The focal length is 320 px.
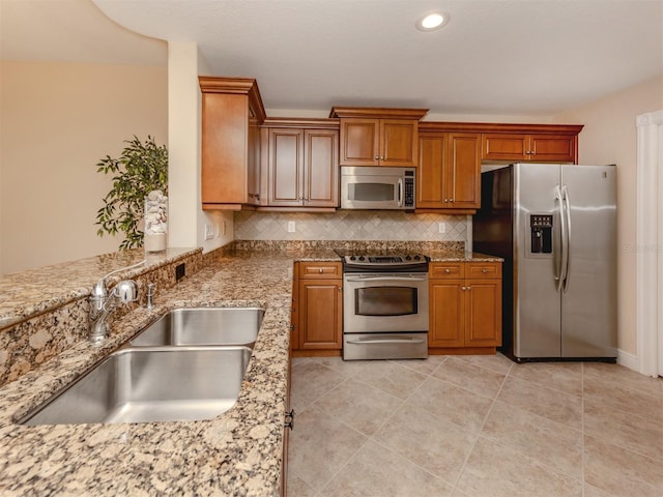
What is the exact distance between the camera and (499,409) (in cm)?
210

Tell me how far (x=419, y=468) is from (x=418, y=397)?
67cm

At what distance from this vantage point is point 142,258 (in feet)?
5.42

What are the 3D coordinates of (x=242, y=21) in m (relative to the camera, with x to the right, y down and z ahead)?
(-0.52, -1.33, 1.89)

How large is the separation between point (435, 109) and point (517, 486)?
3158 mm

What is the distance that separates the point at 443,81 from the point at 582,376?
2.65m

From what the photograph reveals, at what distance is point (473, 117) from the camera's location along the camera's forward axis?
3516mm

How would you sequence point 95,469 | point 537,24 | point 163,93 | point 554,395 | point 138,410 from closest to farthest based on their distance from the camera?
point 95,469 → point 138,410 → point 537,24 → point 554,395 → point 163,93

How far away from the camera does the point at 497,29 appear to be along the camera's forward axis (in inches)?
77.3

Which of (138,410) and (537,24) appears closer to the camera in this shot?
(138,410)

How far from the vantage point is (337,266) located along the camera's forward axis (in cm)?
289

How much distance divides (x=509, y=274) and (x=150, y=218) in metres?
2.86

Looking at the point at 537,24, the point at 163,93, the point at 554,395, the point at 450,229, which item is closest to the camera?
the point at 537,24

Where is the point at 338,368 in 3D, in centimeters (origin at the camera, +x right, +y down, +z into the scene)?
(6, 100, 271)

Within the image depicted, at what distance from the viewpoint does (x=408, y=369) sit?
2.70 m

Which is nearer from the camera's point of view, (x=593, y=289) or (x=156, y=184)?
(x=156, y=184)

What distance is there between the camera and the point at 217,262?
102 inches

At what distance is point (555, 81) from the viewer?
8.75 feet

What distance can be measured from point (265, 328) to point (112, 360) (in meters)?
0.43

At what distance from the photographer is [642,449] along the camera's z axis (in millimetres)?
1733

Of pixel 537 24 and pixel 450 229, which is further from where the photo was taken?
pixel 450 229

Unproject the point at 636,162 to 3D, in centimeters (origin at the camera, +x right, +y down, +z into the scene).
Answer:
(252, -71, 267)

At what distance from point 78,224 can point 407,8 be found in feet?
9.77
